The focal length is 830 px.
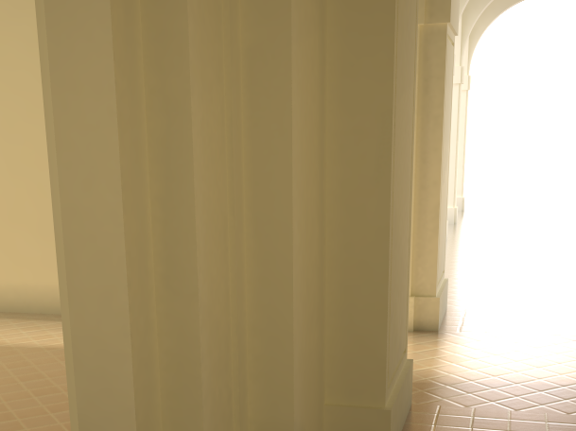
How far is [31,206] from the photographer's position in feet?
38.4

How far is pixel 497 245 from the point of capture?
1847cm

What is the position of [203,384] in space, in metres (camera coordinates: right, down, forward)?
(-0.47, 0.94, 4.56)

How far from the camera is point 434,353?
9293 millimetres

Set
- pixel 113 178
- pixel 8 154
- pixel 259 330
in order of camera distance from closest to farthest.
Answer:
pixel 113 178 < pixel 259 330 < pixel 8 154

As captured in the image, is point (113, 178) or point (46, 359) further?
point (46, 359)

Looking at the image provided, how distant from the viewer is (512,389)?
26.0ft

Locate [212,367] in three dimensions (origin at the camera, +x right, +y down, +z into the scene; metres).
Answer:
(-0.43, 0.87, 4.70)

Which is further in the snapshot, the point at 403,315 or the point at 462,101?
the point at 462,101

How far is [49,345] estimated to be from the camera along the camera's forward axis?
32.4 ft

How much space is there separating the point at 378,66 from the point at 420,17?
444 cm

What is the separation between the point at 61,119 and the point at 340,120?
2.33m

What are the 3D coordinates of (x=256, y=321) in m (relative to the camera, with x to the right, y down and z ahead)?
(-0.19, 0.67, 5.22)

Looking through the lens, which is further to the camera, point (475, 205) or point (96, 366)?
point (475, 205)

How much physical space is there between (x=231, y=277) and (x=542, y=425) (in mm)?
3392

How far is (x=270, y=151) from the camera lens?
5.10 m

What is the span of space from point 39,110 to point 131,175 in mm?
7800

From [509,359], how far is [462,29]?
15.1 m

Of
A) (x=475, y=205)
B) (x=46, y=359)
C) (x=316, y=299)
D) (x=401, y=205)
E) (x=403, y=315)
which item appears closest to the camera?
(x=316, y=299)

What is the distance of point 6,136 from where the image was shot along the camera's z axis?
461 inches

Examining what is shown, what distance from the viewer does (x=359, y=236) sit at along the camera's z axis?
6028mm

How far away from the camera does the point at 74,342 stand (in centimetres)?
431

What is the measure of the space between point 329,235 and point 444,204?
5231 mm
